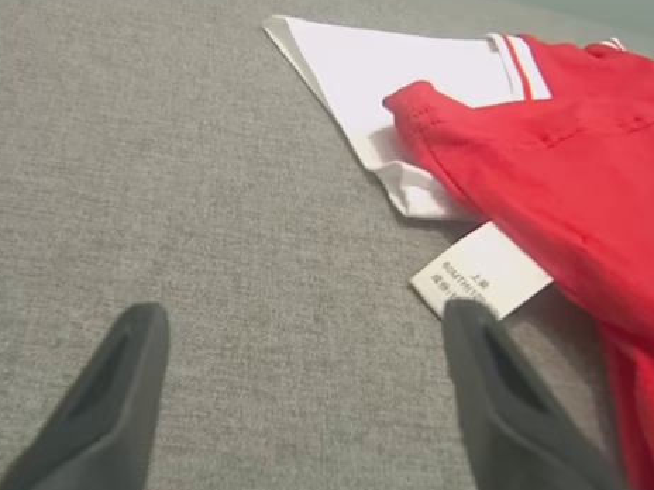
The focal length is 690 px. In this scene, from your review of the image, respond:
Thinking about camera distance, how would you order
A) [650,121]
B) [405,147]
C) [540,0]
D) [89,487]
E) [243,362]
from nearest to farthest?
[89,487], [243,362], [405,147], [650,121], [540,0]

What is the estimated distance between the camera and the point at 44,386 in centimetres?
15.4

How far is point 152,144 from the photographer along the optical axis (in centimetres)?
21.8

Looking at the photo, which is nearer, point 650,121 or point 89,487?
point 89,487

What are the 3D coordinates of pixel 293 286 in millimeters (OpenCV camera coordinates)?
(-9, 12, 192)

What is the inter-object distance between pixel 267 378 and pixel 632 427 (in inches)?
3.82

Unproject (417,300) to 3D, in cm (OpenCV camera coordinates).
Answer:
(2.6, 1.6, 20.1)

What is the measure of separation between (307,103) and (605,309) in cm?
12.9

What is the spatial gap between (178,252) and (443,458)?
8.9 cm

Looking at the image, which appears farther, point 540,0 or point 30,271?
point 540,0

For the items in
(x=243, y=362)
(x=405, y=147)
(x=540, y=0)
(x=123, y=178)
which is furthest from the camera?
(x=540, y=0)

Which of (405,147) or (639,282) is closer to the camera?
(639,282)

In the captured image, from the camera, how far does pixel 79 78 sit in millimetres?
232

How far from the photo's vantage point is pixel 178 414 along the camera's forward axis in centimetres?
15.8

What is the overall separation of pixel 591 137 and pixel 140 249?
171mm

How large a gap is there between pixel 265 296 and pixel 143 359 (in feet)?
0.319

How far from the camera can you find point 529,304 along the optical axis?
0.211m

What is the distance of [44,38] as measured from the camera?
0.244m

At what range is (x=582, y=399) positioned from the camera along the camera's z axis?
0.191 meters

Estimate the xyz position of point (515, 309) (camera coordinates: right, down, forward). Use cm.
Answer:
(5.7, 2.0, 20.7)

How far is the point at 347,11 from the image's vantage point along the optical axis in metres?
0.333

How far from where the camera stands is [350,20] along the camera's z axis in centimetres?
32.6

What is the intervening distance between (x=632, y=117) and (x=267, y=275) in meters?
0.176
